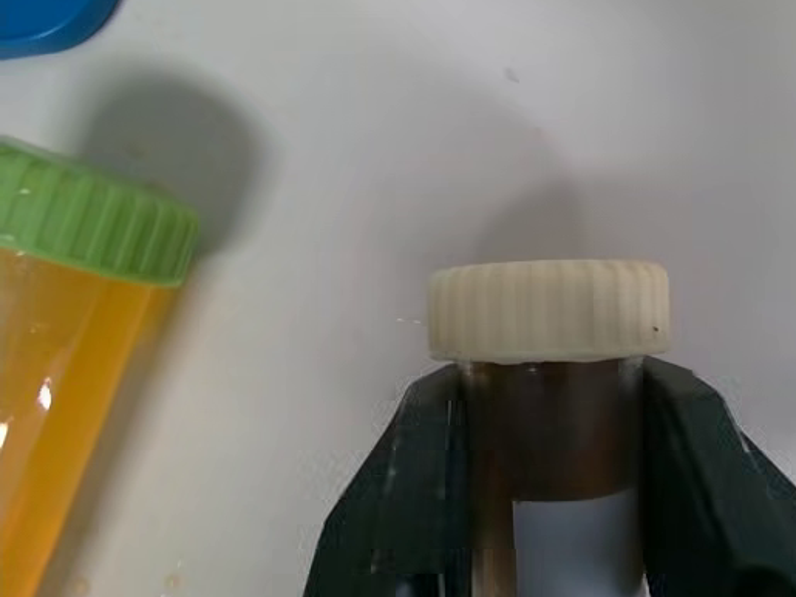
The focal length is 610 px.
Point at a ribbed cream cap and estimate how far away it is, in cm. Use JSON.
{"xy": [549, 308], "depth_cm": 7.6}
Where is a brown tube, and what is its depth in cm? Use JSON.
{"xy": [557, 467], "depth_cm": 7.9}
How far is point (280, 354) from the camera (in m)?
0.109
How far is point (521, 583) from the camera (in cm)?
8.0
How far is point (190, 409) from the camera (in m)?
0.110
